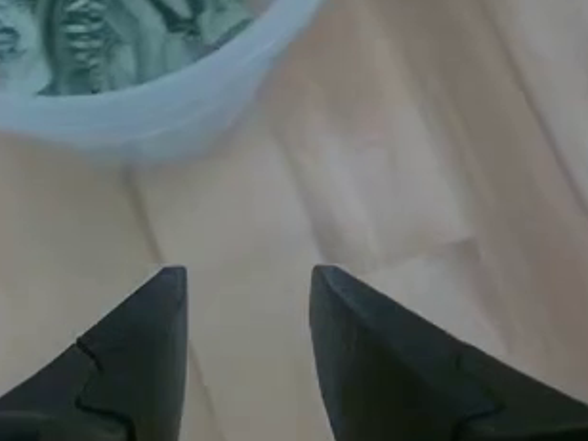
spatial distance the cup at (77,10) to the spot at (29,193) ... 63mm
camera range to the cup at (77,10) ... 142mm
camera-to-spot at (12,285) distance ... 173mm
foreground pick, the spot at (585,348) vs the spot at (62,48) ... the spot at (62,48)
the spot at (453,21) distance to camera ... 202mm
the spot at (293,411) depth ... 178mm
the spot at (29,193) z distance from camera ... 178mm
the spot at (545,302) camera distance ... 191mm
